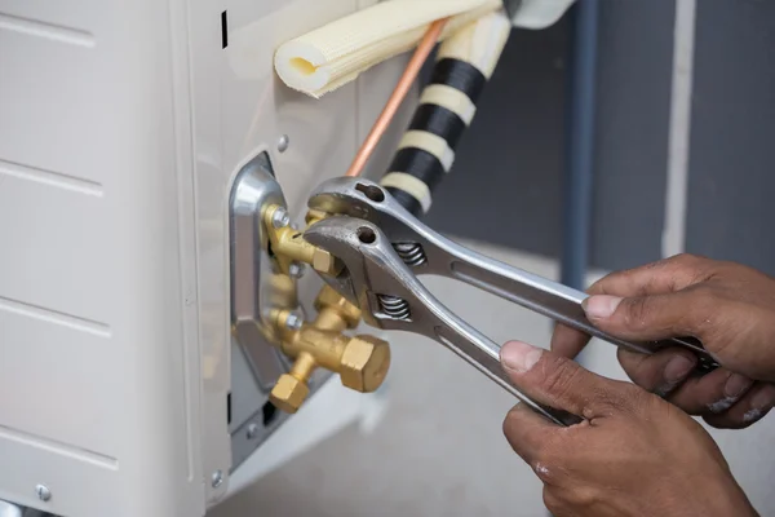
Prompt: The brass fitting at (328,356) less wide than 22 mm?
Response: No

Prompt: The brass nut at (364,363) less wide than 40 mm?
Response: Yes

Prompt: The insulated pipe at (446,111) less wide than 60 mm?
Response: Yes

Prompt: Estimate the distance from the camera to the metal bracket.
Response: 1038 mm.

